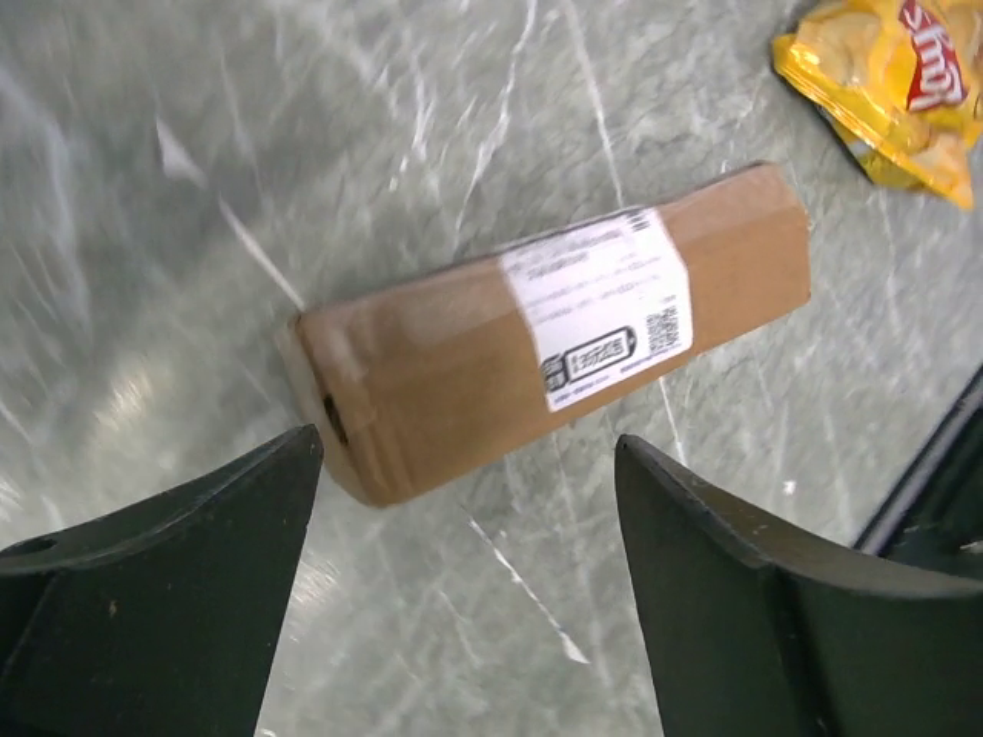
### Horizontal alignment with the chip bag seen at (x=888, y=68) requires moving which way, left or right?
right

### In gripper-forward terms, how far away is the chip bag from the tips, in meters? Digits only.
0.310

